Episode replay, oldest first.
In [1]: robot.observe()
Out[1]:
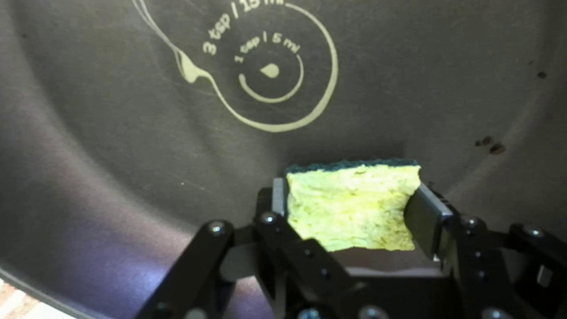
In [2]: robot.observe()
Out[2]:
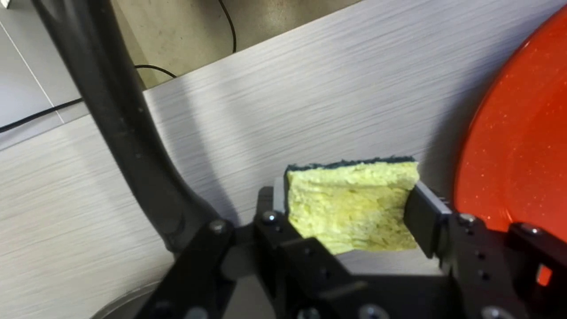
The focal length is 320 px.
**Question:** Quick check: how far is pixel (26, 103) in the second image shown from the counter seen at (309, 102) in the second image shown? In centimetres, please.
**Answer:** 75.0

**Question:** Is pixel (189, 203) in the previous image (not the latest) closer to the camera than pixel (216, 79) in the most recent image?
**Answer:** yes

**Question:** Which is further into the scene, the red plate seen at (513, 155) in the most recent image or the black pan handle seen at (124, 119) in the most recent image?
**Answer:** red plate

